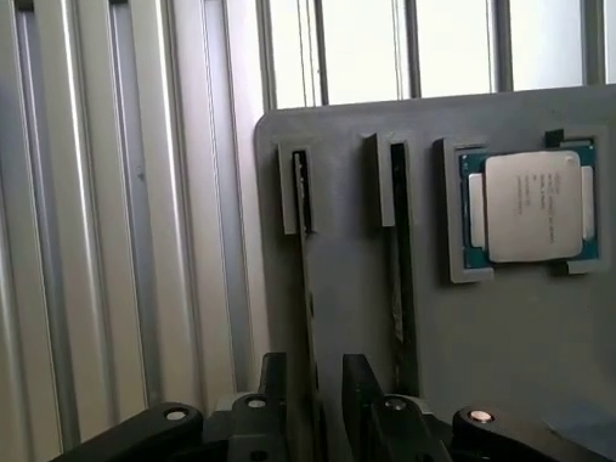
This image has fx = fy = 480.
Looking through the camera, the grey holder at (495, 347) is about 20.8 cm away.
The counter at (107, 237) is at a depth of 20.4 cm.
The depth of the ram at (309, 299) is 17.8 cm.
